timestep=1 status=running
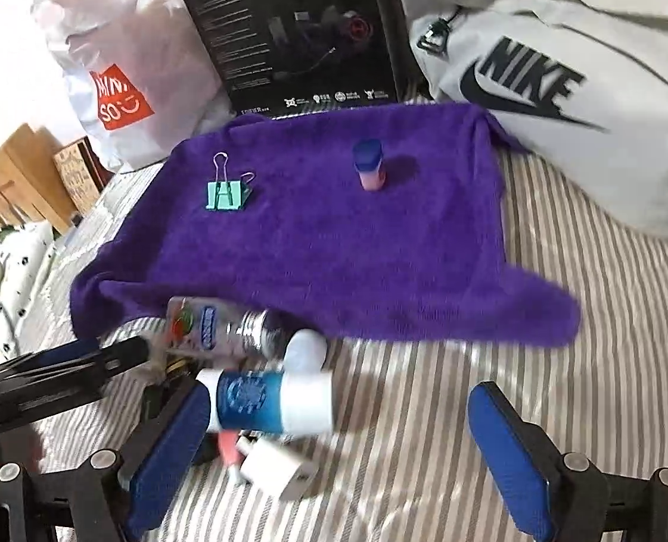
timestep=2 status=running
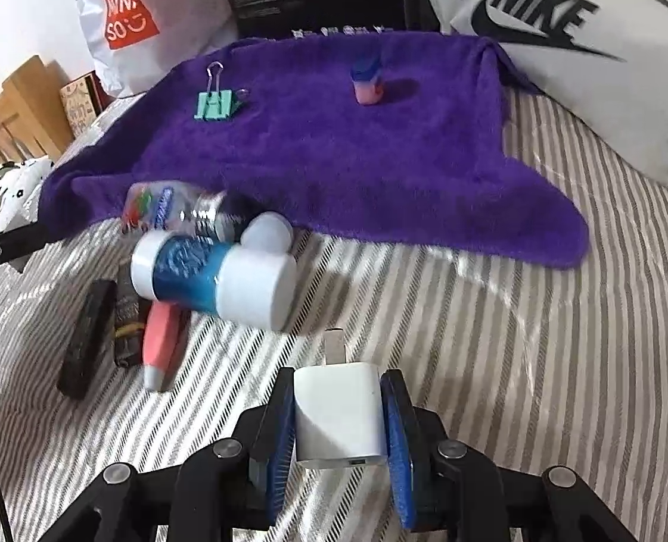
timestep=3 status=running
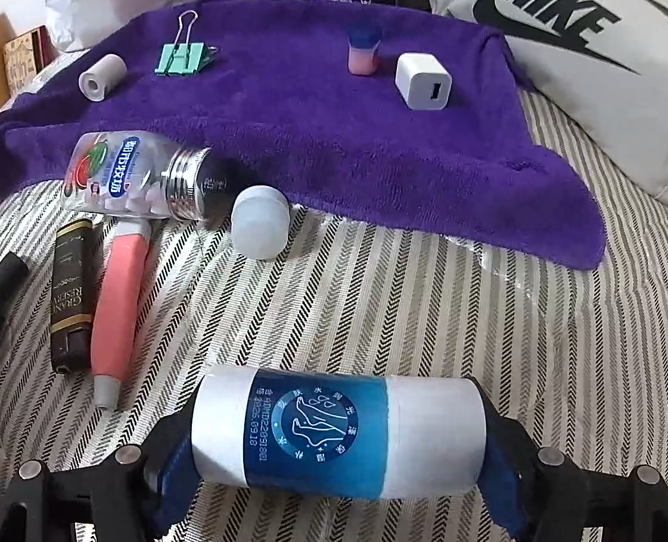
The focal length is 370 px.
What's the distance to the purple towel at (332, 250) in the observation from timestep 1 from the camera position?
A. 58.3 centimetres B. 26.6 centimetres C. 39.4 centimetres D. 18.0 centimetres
B.
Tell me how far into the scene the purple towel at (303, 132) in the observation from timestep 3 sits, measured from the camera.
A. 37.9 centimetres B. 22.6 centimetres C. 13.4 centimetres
C.
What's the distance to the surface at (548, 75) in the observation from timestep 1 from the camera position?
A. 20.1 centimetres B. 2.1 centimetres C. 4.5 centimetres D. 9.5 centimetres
A.
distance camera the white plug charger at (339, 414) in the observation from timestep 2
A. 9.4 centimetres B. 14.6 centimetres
A.
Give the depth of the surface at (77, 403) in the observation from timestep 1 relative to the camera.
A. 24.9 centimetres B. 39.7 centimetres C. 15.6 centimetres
C.
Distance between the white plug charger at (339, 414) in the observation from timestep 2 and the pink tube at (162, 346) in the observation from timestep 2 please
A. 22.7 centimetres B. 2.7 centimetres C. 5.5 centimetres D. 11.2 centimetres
D.
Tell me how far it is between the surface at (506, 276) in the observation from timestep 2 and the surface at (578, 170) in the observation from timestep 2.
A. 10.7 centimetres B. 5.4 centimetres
A.
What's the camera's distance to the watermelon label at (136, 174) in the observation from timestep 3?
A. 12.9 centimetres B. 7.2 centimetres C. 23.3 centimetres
A.
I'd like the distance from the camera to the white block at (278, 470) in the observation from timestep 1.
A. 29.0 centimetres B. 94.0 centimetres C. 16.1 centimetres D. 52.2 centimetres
C.
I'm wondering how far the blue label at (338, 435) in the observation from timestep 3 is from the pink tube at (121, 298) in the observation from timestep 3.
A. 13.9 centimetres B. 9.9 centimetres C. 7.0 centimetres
B.
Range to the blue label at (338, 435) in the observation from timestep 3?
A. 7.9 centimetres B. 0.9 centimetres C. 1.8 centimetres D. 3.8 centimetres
A.
